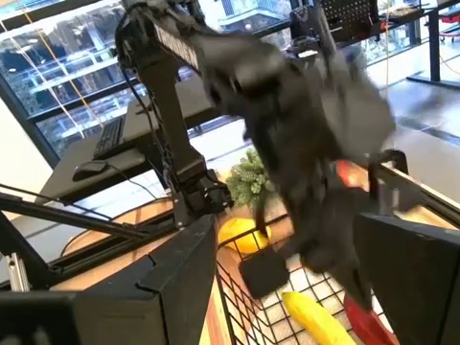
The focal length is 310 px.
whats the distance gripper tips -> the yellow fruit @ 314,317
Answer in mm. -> 324
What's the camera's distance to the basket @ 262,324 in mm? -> 431
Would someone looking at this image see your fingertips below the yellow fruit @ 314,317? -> no
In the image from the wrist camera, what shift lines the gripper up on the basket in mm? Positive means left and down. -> (5, 295)
